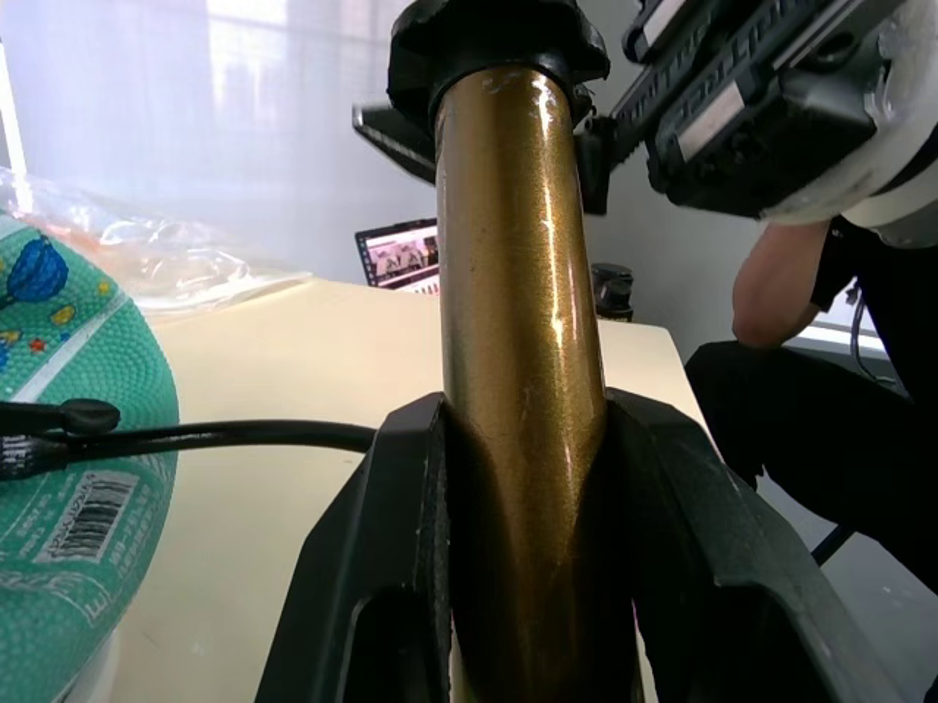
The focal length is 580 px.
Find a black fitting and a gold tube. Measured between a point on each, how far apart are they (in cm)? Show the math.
Black fitting: at (444, 40), depth ≈ 10.1 cm
Gold tube: at (522, 369), depth ≈ 8.2 cm
Gap in the image plane ≈ 5.8 cm
Depth gap = 10.1 - 8.2 = 1.9 cm
Distance = √(gap in the image plane² + depth gap²) = √(5.8² + 1.9²) = 6.1 cm
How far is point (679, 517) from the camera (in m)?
0.06
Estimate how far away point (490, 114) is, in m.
0.10
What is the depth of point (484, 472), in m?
0.08
